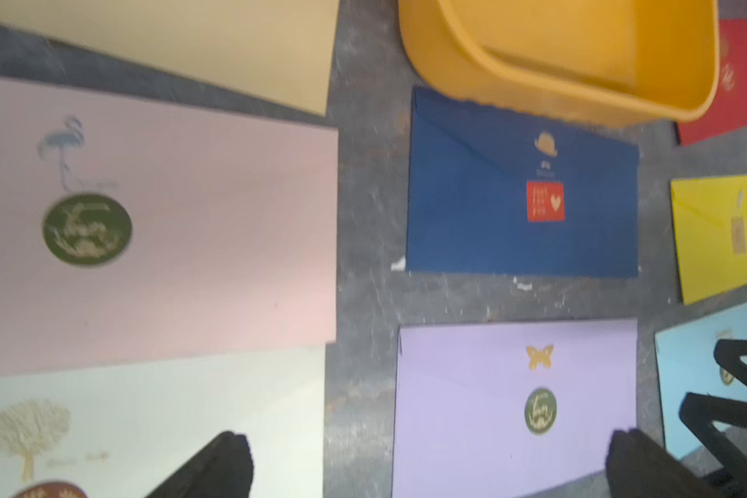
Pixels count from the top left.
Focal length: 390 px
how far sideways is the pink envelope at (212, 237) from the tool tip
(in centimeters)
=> left 10.4 centimeters
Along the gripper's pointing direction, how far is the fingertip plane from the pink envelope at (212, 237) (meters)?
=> 0.102 meters
